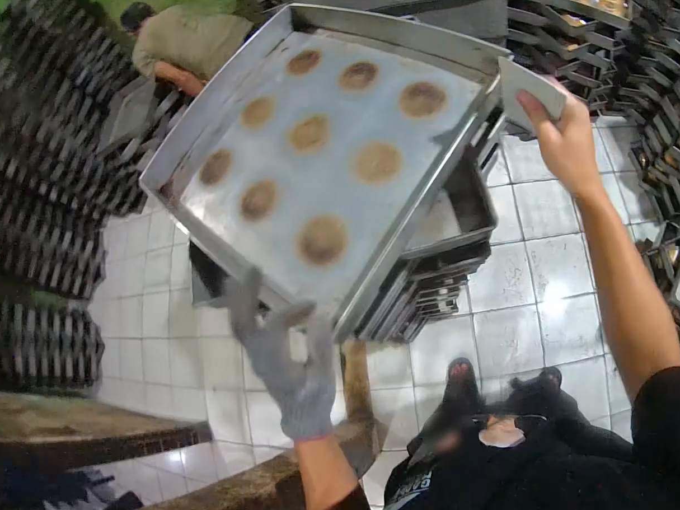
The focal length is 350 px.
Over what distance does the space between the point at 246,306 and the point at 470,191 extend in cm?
32.4

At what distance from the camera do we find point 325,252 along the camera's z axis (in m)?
0.43

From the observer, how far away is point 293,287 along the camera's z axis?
43.6 centimetres

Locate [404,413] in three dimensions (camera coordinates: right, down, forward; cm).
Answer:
(27.0, 72.7, 146.6)

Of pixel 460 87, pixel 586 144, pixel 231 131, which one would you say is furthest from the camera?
pixel 231 131

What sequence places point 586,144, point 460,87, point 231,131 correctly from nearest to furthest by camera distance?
point 586,144 < point 460,87 < point 231,131

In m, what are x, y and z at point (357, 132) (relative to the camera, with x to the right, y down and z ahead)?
(0.020, -0.174, 0.476)

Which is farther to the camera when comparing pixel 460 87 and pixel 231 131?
pixel 231 131

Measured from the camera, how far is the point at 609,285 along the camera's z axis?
29.9 centimetres

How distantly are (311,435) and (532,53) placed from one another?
4.769 ft

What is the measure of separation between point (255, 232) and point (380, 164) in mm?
195

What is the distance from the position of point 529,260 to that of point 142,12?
228.5 cm

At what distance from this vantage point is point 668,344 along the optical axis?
24.7cm

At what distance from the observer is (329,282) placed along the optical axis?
0.42 metres

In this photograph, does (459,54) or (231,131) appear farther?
(231,131)

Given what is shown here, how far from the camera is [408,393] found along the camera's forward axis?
1.47m

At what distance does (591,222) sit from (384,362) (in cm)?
132.1

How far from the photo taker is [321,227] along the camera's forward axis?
444 millimetres

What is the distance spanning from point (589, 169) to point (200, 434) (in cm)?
201.2

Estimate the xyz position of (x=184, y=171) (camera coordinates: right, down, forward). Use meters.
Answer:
(-0.280, -0.142, 0.562)

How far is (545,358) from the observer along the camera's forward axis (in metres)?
1.28

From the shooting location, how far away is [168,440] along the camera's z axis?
56.26 inches

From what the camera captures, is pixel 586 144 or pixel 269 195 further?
pixel 269 195
